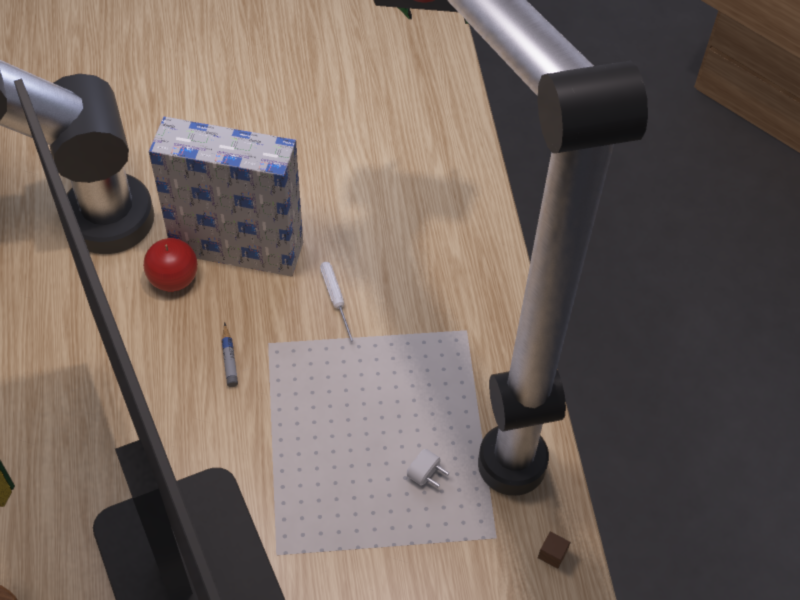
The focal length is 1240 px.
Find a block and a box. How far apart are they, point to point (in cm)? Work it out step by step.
Block: at (554, 550), depth ~ 137.8 cm
Box: at (229, 194), depth ~ 148.7 cm
Offset in the image plane ~ 55.4 cm
Depth offset = 148.7 - 137.8 = 10.9 cm
Total distance = sqrt(offset in the image plane**2 + depth offset**2) = sqrt(55.4**2 + 10.9**2) = 56.5 cm
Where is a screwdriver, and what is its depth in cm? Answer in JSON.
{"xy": [334, 291], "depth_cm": 157.7}
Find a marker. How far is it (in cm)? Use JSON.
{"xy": [229, 358], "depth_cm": 152.0}
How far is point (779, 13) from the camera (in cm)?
232.3
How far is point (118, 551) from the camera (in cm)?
138.2
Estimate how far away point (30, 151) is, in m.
1.71
